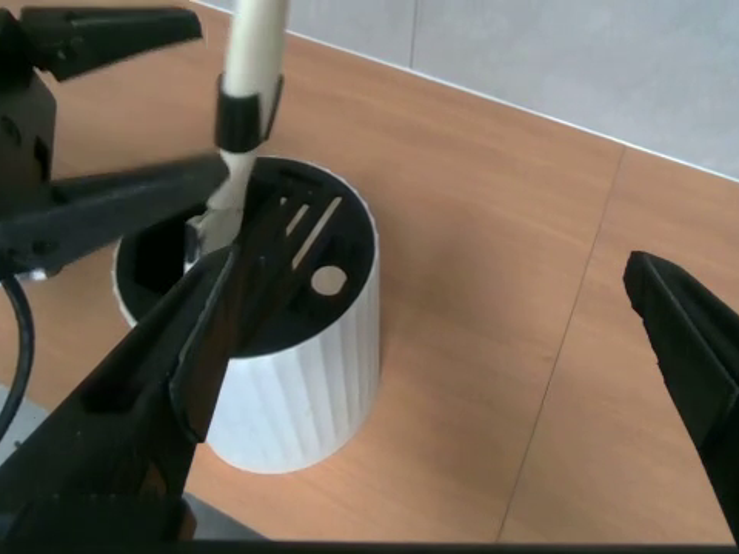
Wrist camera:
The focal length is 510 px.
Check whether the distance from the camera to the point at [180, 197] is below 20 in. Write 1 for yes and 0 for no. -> 1
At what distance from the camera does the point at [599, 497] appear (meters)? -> 0.399
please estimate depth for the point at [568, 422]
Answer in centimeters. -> 43.9
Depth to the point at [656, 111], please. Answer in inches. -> 22.5
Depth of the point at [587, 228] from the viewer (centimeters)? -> 58.3
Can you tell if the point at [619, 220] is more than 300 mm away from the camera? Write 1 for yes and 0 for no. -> 1
